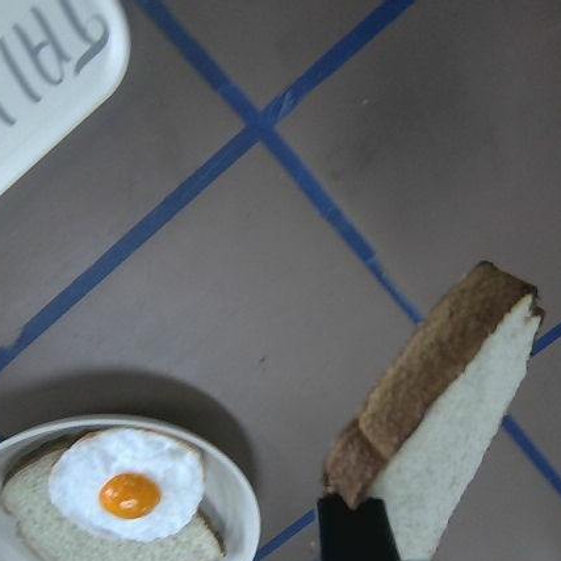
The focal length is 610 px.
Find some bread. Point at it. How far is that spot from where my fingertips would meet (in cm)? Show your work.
Where the fingertips would meet: pixel (349, 535), depth ≈ 16.0 cm
Bread: pixel (414, 446), depth ≈ 15.6 cm
Ahead = object depth - fingertip depth = 15.6 - 16.0 = -0.4 cm
Right of the fingertips ≈ 1.6 cm
Down from the fingertips ≈ -2.4 cm
Straight-line distance = √(ahead² + right² + down²) = √((-0.4)² + 1.6² + (-2.4)²) = 2.9 cm
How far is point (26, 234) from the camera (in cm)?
31.8
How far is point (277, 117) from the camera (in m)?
0.312
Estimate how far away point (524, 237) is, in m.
0.372
